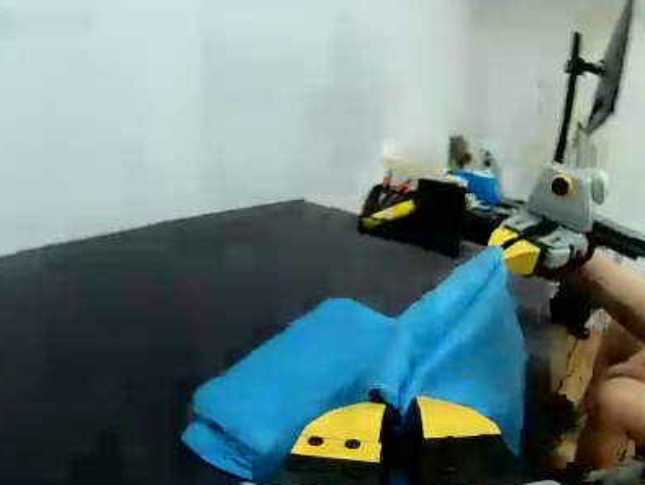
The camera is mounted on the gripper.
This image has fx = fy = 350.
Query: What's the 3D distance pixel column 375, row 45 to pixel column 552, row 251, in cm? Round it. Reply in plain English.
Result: The real-world distance between pixel column 375, row 45 and pixel column 552, row 251 is approximately 94 cm.
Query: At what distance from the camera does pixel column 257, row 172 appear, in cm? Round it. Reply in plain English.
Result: The depth of pixel column 257, row 172 is 78 cm.
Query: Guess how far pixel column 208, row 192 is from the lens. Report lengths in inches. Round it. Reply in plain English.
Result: Pixel column 208, row 192 sits 27 in from the camera.
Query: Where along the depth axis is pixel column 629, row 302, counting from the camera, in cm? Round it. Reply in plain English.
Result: The distance from the camera to pixel column 629, row 302 is 29 cm.
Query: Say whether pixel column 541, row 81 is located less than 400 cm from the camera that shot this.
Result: Yep
